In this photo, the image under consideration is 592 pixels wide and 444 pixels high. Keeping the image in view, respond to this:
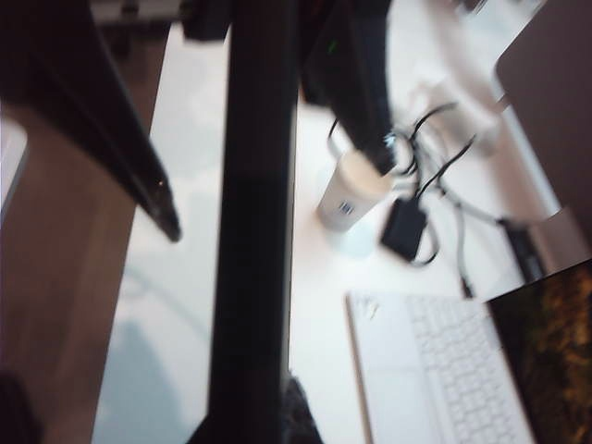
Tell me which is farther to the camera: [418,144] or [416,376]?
[418,144]

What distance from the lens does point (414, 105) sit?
0.811 meters

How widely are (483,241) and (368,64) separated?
586 mm

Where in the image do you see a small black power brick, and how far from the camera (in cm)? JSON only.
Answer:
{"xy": [404, 232], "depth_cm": 58.3}

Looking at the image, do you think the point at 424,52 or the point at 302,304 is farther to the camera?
the point at 424,52

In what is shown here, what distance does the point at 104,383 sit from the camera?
1.207 ft

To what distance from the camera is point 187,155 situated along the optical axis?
540 mm

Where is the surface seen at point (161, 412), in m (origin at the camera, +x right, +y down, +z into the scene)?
(-0.124, 0.169, 0.373)

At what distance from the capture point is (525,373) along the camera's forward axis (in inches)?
20.48

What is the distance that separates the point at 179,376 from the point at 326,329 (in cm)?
16.6

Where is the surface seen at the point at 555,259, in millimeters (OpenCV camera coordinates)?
(424, 65, 706)

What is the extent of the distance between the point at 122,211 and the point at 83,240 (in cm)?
15.3

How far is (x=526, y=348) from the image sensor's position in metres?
0.528

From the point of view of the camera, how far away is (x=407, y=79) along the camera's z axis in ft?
2.814

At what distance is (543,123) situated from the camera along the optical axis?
2.680ft

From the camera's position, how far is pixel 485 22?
1.189m

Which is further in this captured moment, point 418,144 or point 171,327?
point 418,144

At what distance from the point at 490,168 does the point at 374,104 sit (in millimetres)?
722
